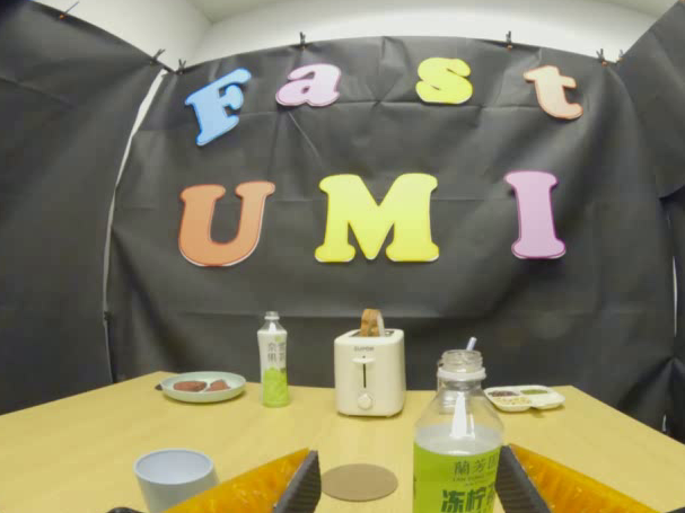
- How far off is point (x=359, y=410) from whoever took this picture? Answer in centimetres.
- 61.6 centimetres, roughly.
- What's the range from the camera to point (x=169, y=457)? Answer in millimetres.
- Close to 254 millimetres.
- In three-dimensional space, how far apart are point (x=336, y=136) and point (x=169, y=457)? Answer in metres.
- It comes to 1.037 metres.
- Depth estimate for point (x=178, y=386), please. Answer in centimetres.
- Estimated at 73.4 centimetres.
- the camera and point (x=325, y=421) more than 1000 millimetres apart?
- no
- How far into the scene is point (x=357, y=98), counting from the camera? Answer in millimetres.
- Somewhere near 1096 millimetres.
